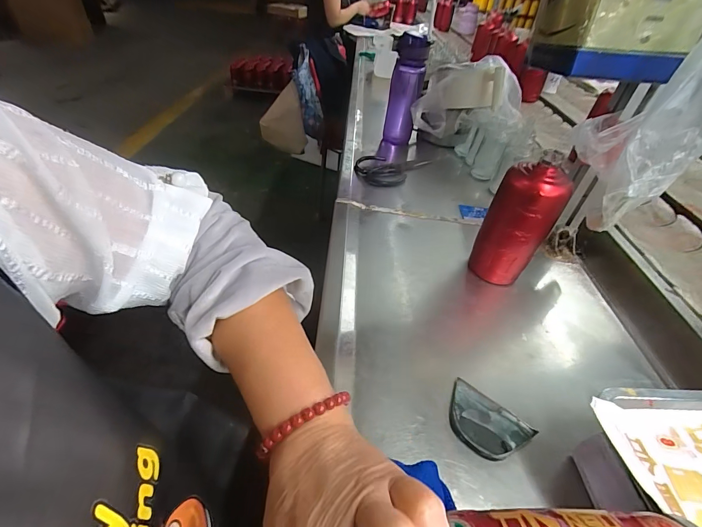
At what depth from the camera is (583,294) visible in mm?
554

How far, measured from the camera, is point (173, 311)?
279 millimetres

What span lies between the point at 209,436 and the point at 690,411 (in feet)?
1.61

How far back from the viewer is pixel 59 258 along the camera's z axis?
20.1 centimetres

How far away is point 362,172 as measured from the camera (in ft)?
2.40

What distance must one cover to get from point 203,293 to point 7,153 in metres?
0.13

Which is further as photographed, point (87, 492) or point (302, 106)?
point (302, 106)

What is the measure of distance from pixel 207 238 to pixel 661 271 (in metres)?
0.67

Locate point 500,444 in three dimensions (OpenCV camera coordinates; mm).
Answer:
(140, 169, 327)

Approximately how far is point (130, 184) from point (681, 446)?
0.49 m

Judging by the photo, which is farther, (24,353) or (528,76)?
(528,76)

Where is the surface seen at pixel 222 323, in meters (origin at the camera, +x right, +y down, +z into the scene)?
(-0.095, 0.044, 0.258)

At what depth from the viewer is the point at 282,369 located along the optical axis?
0.779 feet

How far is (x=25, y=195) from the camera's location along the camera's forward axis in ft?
0.58

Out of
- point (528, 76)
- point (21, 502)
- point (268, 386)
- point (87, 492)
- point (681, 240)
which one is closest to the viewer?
point (21, 502)

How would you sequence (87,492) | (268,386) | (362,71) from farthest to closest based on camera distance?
1. (362,71)
2. (268,386)
3. (87,492)

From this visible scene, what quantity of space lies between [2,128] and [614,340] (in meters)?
0.62

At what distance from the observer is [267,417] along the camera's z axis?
0.22 meters

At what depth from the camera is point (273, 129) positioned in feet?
4.69

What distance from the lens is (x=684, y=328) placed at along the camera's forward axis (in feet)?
1.53

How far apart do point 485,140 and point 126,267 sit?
75.6 cm

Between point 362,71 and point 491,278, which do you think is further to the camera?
point 362,71

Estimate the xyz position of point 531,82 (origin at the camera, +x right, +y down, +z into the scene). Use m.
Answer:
(0.591, -0.594, 1.143)
